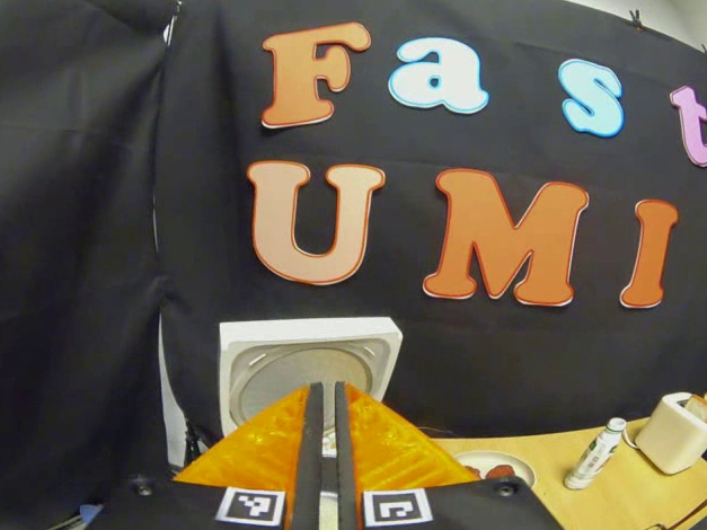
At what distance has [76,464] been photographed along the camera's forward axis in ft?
1.67

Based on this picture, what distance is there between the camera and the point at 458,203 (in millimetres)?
709

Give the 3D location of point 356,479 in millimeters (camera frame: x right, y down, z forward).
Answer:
(2, 66, 82)

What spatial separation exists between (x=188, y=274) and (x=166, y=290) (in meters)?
0.09

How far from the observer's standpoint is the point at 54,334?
522mm

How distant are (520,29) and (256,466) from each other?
100.8cm

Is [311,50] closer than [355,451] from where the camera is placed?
No

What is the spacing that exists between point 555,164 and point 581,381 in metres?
0.58

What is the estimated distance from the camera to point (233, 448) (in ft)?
0.31

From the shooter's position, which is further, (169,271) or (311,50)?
(169,271)

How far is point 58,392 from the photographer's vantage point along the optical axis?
511mm

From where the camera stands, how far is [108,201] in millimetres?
673

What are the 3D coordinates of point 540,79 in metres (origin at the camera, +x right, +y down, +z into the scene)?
(0.448, -0.475, 0.651)

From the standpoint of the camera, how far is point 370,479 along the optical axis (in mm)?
82

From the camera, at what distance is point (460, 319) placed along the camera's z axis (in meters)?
0.74

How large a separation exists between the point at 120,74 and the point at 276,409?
3.086ft

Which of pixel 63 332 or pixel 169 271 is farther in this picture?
pixel 169 271
